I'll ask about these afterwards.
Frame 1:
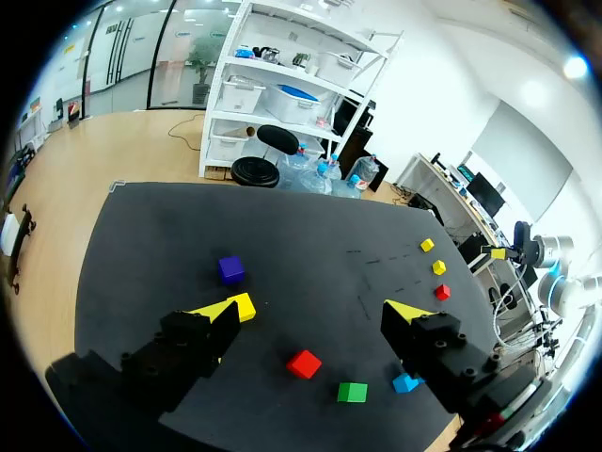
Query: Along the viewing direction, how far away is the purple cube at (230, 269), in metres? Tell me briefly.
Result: Close to 0.256 metres.
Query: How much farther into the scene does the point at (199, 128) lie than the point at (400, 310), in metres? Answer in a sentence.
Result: It's 1.813 metres farther away.
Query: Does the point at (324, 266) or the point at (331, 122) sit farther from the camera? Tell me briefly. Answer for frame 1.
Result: The point at (331, 122), by depth.
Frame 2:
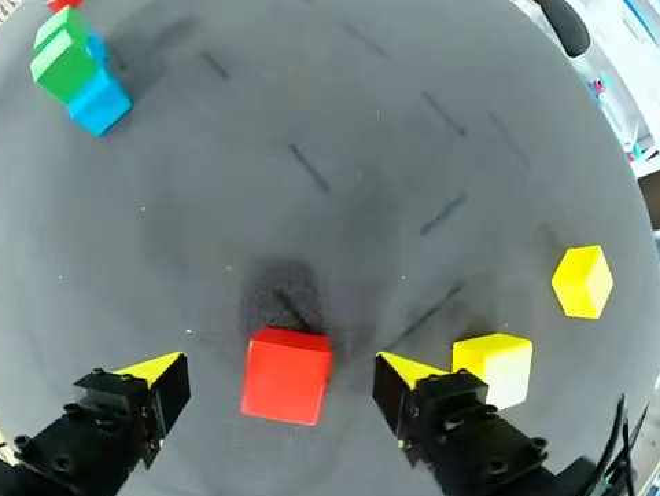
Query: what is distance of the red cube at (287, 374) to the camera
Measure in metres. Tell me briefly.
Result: About 0.095 metres.
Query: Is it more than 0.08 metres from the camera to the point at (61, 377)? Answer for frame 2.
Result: yes
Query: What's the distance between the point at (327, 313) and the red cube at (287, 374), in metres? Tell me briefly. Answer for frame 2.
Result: Somewhere around 0.039 metres.
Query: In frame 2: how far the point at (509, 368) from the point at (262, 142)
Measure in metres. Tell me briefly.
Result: Best guess: 0.157 metres.
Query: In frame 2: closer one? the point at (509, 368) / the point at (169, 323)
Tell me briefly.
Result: Looks like the point at (509, 368).
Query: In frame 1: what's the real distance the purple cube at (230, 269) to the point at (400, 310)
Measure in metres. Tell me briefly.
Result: Roughly 0.229 metres.
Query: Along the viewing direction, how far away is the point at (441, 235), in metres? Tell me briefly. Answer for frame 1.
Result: Maybe 0.715 metres.
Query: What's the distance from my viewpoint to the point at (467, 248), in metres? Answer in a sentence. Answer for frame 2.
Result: It's about 0.137 metres away.
